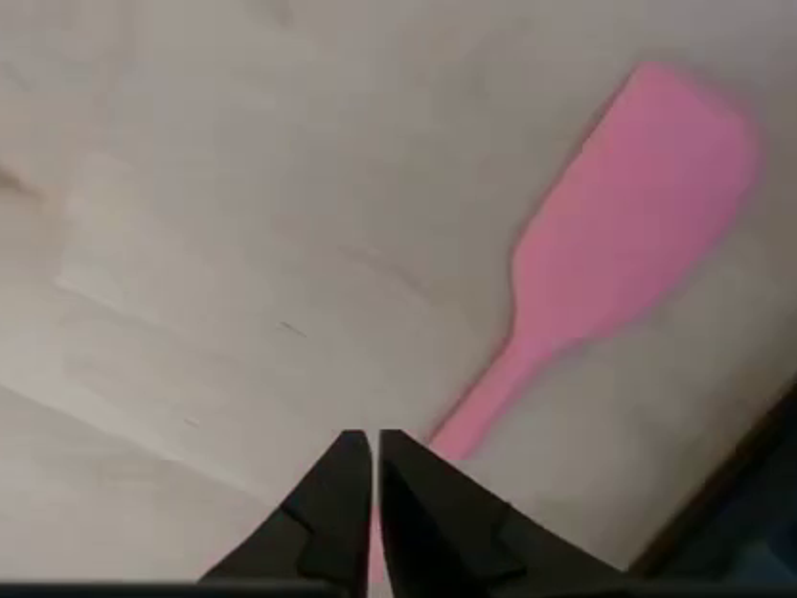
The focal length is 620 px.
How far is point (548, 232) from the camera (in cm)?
16.7
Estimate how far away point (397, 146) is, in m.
0.167
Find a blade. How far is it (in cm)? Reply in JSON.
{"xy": [642, 183], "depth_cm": 15.8}
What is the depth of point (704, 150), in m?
0.153
